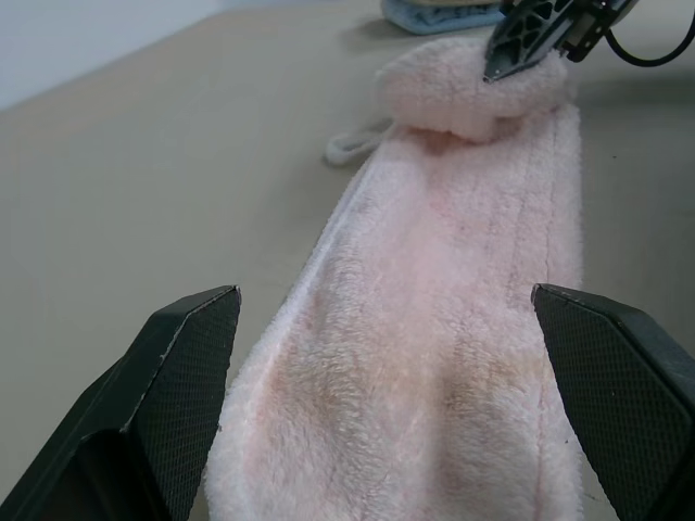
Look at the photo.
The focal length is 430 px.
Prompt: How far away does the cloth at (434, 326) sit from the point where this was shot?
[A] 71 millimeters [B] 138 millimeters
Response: [B]

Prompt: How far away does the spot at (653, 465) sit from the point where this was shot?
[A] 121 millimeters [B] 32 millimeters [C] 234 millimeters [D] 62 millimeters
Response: [D]

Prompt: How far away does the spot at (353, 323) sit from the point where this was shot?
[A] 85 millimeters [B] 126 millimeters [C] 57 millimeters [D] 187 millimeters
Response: [B]

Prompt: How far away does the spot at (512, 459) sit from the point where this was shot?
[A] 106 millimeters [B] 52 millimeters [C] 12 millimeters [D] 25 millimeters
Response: [A]

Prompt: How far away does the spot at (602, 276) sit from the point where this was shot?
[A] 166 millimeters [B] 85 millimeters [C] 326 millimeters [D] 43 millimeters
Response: [A]

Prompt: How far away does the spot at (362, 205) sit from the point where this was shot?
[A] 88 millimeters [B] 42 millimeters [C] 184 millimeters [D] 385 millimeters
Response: [C]

